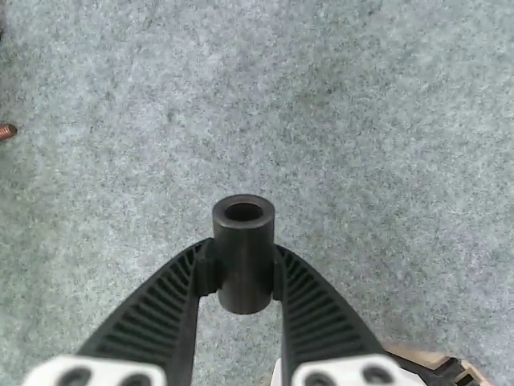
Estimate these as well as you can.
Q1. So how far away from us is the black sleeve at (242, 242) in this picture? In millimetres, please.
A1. around 114 millimetres

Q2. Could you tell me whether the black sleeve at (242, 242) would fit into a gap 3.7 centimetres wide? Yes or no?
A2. yes

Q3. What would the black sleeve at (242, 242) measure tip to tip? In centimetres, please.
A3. around 4.2 centimetres

